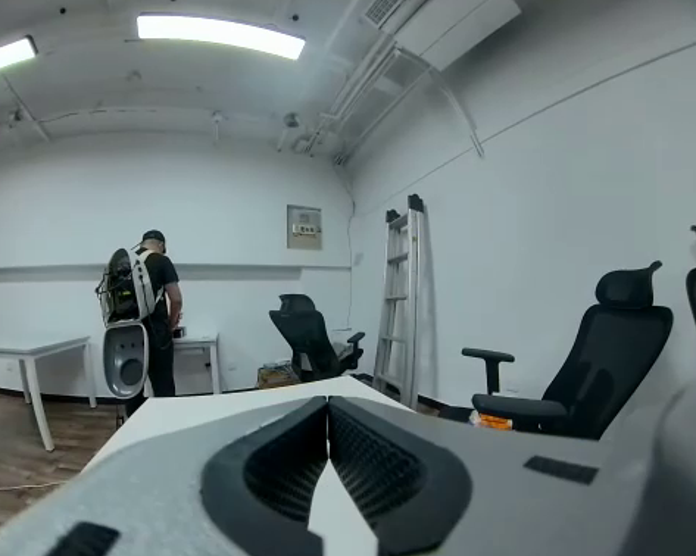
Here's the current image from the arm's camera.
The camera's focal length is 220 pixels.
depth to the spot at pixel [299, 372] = 71 in
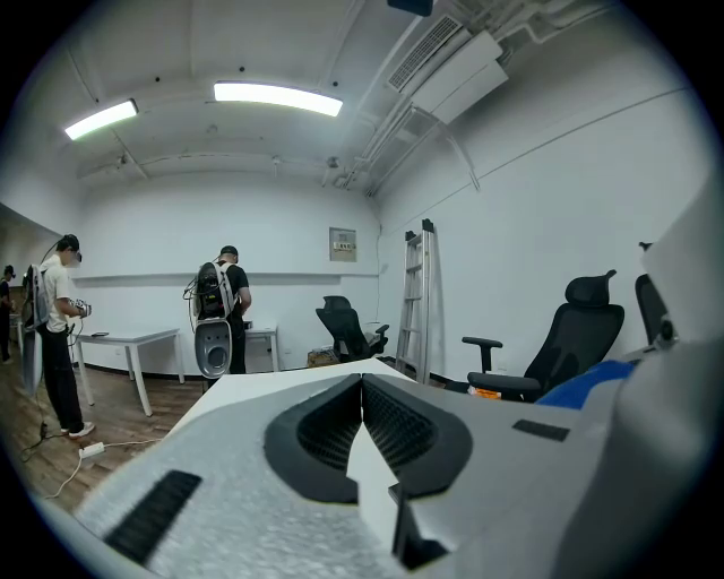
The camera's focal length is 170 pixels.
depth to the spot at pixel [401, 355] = 80 in
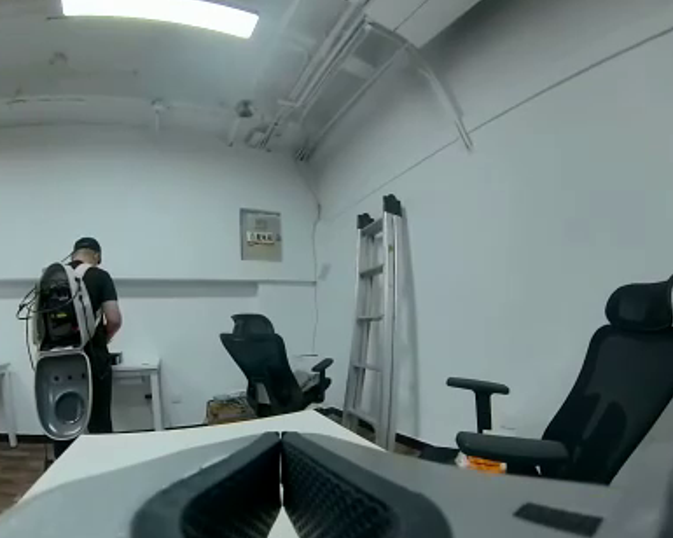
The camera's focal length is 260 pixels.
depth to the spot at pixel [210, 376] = 87 in
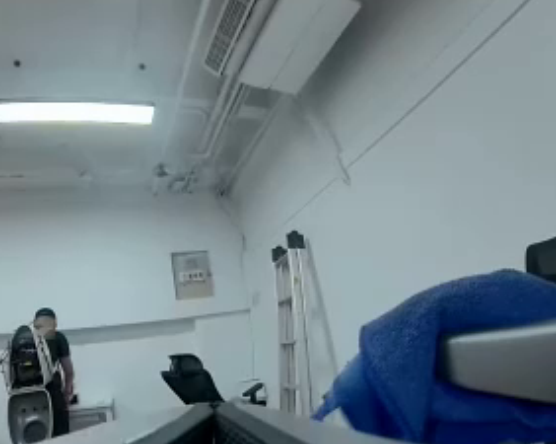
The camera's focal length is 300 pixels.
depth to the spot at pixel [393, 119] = 78 in
